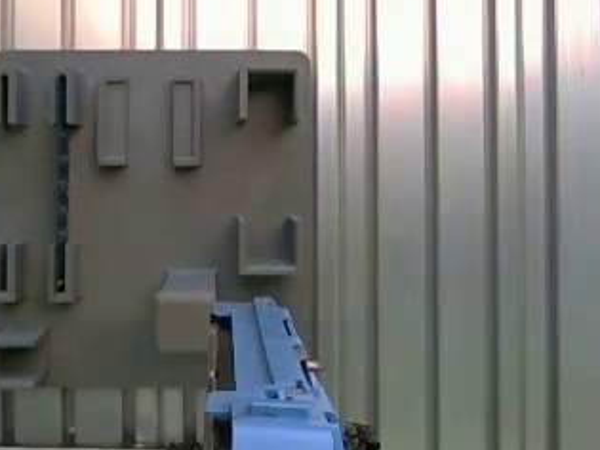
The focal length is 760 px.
Q: Say how far the surface at (484,128) is from the grey fixture plate seen at (143,210). In inches, please. No need to be exact.
A: 9 inches
Q: How far are the surface at (566,365) and the surface at (37,391) from each other? In inches, please. No need to be exact.
A: 14 inches
Q: camera to the grey fixture plate seen at (143,210) distance pls
In inches, please. No need to be exact.
A: 19 inches
Q: Compute the depth of the surface at (359,325) in camera coordinates. In inches, please. No need to be exact.
A: 20 inches
Q: Is the surface at (332,92) at less than 37 inches from the camera?
A: yes
Q: which is nearer, the surface at (484,128) or the surface at (284,347)
A: the surface at (284,347)
